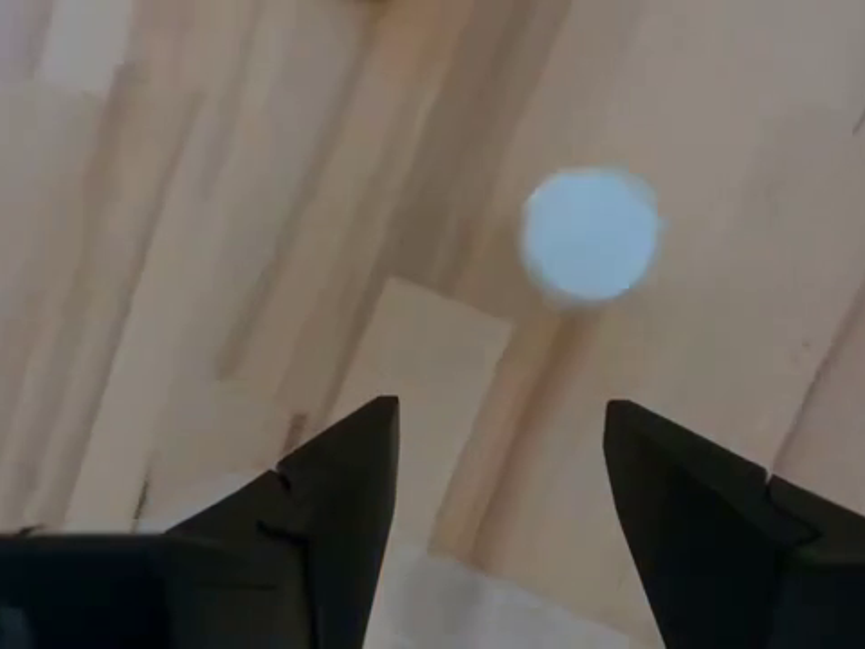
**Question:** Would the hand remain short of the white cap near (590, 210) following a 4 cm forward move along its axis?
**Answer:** nope

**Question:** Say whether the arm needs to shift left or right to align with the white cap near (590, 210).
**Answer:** right

